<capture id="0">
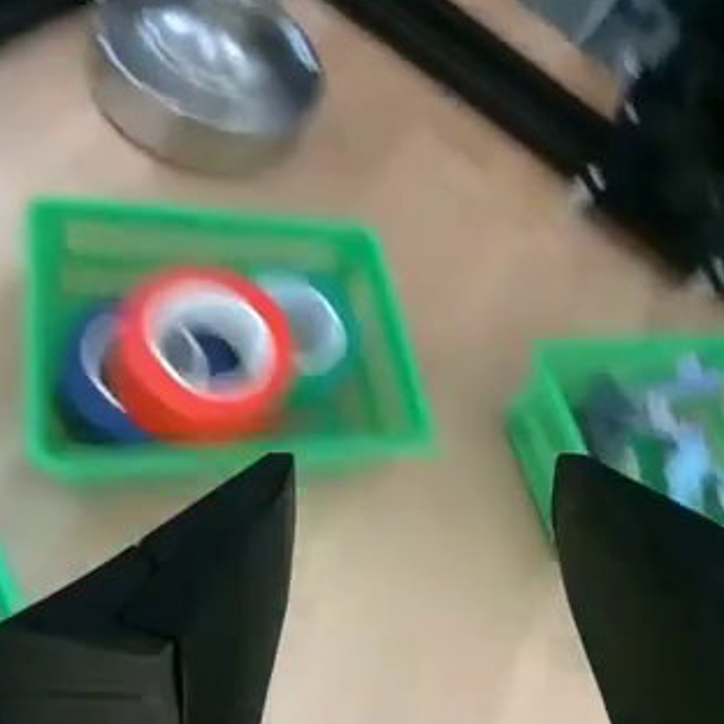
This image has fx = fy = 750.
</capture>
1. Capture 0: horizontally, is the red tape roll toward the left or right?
left
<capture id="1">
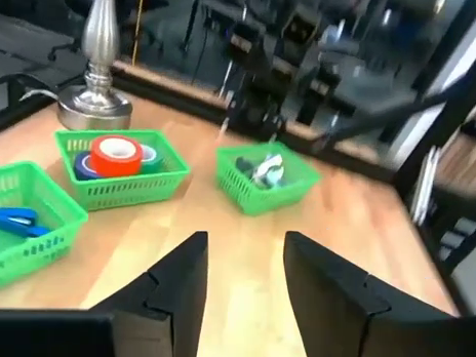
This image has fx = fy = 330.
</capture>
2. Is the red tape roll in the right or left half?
left
